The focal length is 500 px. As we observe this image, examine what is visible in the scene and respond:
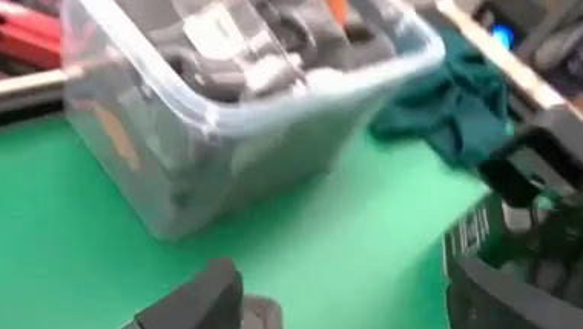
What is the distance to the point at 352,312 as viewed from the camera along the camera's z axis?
1.272 feet

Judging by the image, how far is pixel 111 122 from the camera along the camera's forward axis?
34.3 centimetres

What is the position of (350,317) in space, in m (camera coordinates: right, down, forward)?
(0.047, 0.120, 0.384)

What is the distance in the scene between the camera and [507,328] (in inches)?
3.03

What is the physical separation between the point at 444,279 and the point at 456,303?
1.246 ft

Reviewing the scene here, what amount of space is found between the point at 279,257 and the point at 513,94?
522 millimetres

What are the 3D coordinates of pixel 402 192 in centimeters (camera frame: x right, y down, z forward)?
(11.5, 3.0, 51.1)

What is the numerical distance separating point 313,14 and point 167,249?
7.86 inches

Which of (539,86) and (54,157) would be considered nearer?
(54,157)

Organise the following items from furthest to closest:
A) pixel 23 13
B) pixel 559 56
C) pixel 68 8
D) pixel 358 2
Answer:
pixel 559 56 → pixel 23 13 → pixel 358 2 → pixel 68 8

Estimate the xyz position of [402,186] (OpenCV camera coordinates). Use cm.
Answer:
(11.7, 2.4, 51.9)

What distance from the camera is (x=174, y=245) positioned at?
0.37 metres

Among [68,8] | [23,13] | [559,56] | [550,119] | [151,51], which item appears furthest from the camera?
[559,56]

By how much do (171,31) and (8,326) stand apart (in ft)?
0.67

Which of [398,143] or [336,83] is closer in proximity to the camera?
[336,83]

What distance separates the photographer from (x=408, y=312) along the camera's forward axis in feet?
1.34

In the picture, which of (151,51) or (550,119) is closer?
(550,119)

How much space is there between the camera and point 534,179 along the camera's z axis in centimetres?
21.8

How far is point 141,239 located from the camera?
0.36 metres

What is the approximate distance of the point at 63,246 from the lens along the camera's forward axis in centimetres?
33.6

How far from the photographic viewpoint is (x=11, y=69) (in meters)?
1.21

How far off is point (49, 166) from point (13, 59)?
3.205 feet
